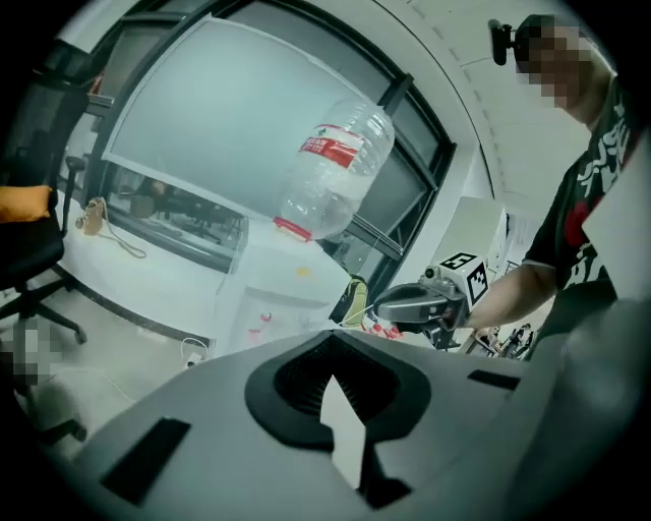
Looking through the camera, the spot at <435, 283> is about 8.6 inches away.
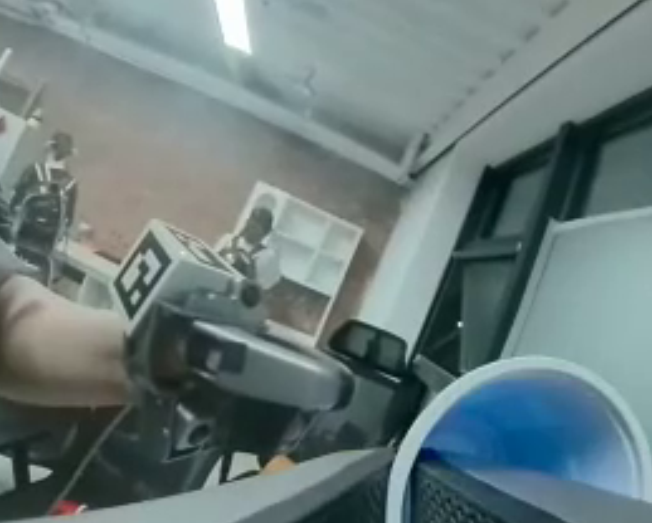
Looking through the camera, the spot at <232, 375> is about 9.1 inches away.
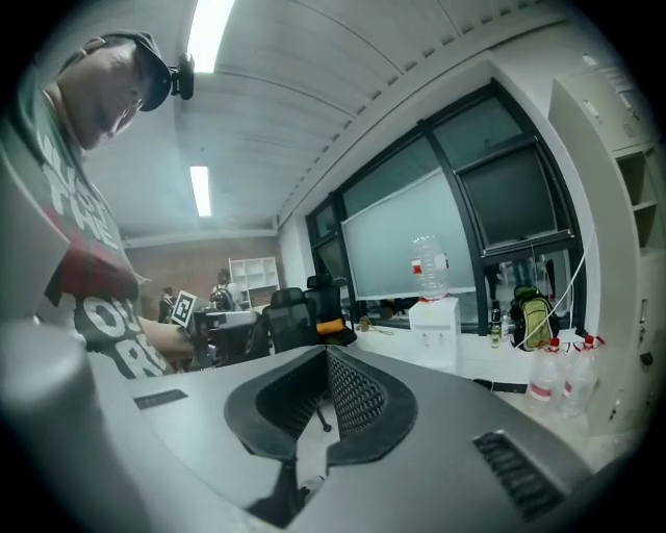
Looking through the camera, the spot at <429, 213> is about 54.8 inches away.
